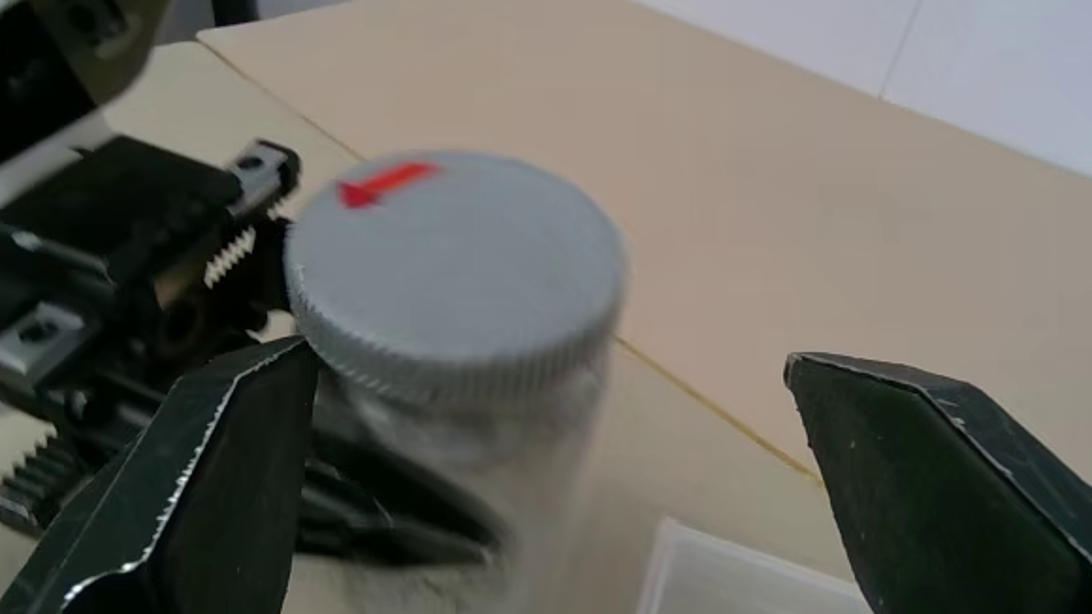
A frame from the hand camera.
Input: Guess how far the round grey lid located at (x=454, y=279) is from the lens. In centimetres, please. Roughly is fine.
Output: 10 centimetres
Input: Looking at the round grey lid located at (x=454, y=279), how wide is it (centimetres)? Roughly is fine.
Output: 5 centimetres
